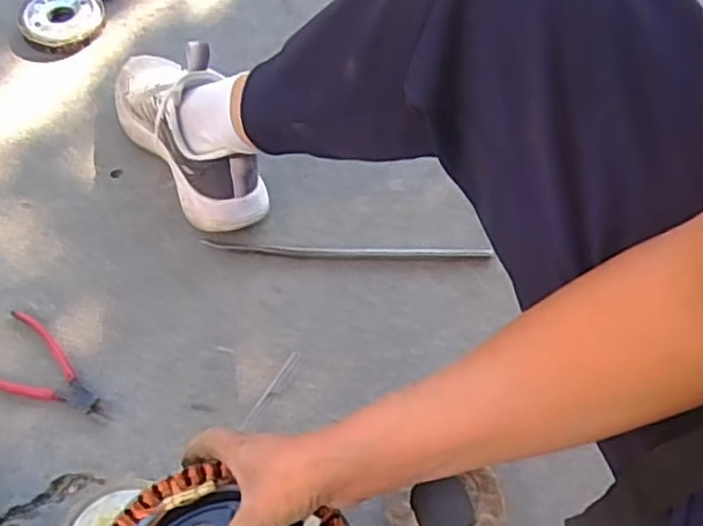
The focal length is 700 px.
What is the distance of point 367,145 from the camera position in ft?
1.82

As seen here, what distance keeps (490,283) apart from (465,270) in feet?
0.09

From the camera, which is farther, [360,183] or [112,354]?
[360,183]

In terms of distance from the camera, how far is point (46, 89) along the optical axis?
2.738ft

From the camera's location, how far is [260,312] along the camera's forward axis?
707mm

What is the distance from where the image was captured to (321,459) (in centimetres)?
42.0

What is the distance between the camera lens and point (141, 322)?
2.270 feet

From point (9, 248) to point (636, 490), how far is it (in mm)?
622

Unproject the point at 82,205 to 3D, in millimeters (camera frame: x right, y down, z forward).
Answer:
(-294, -63, 754)

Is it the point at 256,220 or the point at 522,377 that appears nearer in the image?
the point at 522,377

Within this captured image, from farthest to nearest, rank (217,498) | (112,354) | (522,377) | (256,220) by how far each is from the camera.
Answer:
(256,220), (112,354), (217,498), (522,377)

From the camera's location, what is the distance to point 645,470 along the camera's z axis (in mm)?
417

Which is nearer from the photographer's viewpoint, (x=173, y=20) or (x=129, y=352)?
(x=129, y=352)

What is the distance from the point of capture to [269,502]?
0.43 m

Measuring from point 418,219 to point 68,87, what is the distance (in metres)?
0.45

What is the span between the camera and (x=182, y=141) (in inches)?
27.19

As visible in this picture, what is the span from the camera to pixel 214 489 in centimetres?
50.2

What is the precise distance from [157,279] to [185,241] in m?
0.05

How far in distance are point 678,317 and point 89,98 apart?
2.273 ft

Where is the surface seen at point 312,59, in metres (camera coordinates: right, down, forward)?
(-0.031, -0.155, 0.539)

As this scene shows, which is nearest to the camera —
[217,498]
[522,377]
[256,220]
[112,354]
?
[522,377]

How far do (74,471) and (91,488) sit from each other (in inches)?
0.94

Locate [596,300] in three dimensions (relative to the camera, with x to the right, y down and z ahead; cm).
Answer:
(12.7, 2.0, 37.3)
